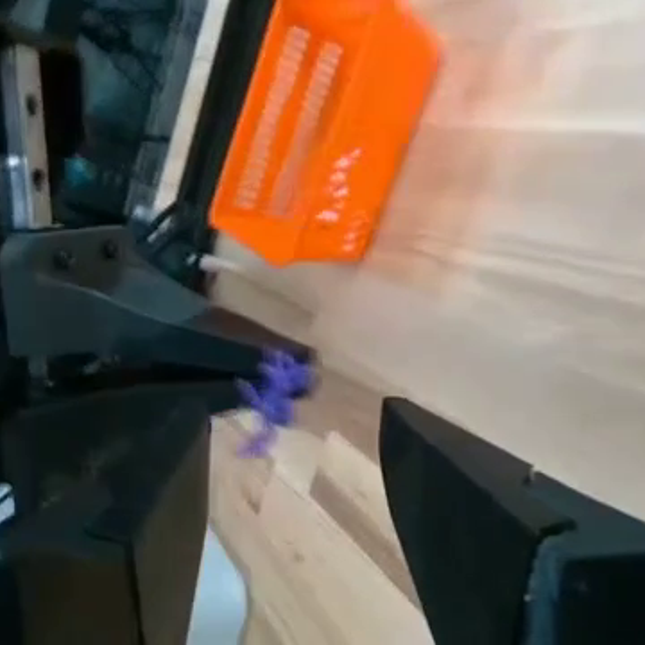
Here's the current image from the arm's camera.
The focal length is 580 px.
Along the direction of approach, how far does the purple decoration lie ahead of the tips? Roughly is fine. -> 0.03 m
